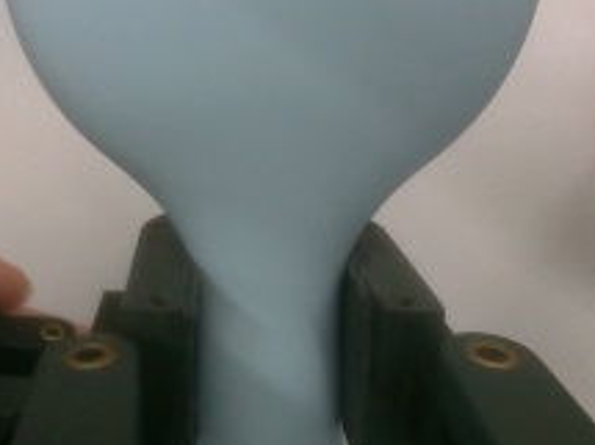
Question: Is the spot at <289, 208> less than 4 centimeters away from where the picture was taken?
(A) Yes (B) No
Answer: B

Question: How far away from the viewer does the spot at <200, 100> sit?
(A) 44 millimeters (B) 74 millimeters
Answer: B

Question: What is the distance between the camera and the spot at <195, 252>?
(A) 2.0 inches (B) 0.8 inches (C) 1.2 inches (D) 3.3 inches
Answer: D

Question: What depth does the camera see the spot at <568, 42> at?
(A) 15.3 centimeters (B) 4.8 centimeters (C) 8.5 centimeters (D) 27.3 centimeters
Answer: D

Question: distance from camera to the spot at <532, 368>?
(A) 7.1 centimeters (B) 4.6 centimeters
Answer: A

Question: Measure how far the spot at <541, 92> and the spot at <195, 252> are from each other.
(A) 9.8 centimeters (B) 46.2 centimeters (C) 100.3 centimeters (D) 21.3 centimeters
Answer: D

